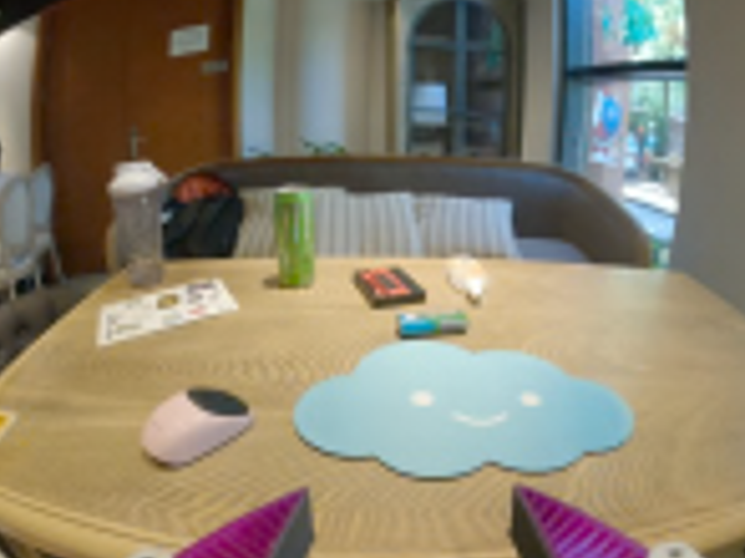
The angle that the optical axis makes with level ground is 21°.
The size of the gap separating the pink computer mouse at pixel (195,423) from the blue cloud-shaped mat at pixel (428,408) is 1.5 in.
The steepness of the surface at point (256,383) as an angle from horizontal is 0°.
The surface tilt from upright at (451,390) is 89°.
